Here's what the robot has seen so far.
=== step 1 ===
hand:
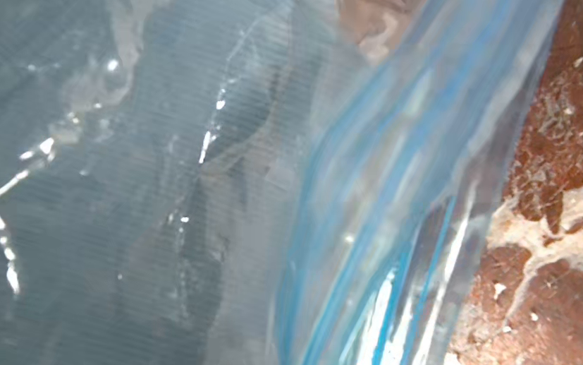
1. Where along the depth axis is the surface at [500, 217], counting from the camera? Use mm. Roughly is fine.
145mm.
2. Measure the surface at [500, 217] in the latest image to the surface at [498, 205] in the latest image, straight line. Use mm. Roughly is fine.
3mm.
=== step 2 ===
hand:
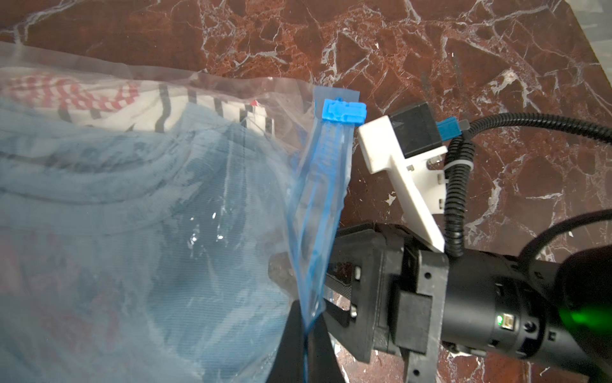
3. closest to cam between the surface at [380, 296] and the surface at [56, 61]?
The surface at [380, 296].
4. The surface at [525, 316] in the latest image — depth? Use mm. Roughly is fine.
114mm.
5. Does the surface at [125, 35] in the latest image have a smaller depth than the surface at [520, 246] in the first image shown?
No.
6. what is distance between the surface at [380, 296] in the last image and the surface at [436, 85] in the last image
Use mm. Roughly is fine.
249mm.
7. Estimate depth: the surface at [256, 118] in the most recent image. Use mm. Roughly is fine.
192mm.
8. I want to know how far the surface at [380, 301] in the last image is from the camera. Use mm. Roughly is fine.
117mm.
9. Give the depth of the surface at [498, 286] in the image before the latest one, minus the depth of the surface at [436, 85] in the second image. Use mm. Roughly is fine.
-109mm.
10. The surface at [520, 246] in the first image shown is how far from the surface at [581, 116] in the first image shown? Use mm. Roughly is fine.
42mm.
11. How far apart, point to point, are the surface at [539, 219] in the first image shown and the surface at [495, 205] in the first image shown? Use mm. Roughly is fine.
15mm.
